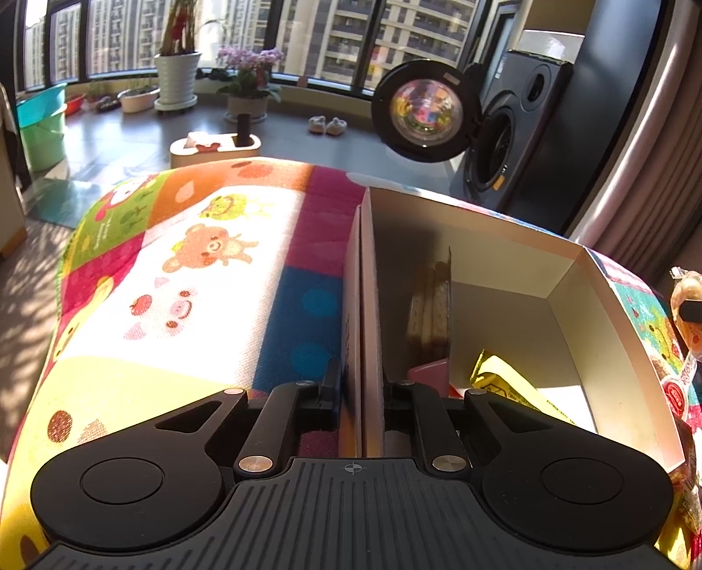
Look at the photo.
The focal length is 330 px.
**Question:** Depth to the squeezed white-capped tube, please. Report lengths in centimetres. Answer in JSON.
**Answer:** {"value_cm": null}

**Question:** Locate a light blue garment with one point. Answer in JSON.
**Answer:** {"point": null}

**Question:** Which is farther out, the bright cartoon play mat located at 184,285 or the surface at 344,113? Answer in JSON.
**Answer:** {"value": "surface at 344,113"}

